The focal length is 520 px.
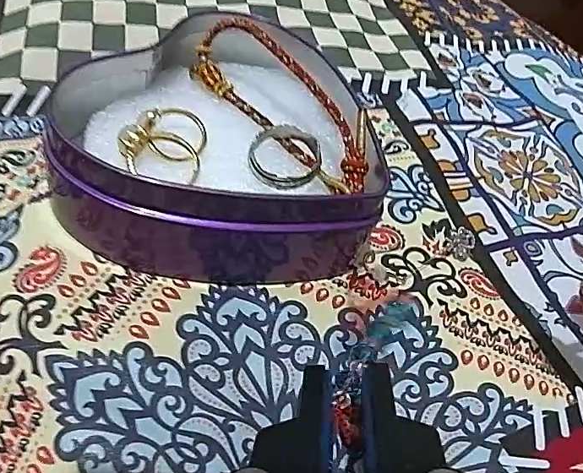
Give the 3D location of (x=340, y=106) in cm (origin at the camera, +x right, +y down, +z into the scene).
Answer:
(1.5, -4.2, 16.3)

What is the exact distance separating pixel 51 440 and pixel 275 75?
5.37 inches

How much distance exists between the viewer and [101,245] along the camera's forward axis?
13.8 centimetres

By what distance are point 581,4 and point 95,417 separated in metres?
2.17

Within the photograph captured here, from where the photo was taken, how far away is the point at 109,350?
0.400 feet

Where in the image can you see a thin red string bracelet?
(348, 407)

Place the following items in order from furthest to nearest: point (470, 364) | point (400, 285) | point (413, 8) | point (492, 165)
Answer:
point (413, 8), point (492, 165), point (400, 285), point (470, 364)

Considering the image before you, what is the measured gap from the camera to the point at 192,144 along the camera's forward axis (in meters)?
0.15

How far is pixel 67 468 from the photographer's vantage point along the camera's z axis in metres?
0.10

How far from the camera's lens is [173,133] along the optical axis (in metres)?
0.15

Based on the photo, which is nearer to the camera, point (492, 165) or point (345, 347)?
point (345, 347)

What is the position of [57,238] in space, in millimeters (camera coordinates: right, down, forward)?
(-69, 0, 141)

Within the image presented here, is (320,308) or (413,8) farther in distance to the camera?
(413,8)

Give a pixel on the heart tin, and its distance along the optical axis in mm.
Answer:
(213, 221), 128 mm

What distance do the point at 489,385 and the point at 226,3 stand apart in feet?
0.66

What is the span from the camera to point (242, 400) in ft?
0.40

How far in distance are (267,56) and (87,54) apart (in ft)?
0.25

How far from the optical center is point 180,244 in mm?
133

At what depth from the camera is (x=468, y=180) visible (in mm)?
198
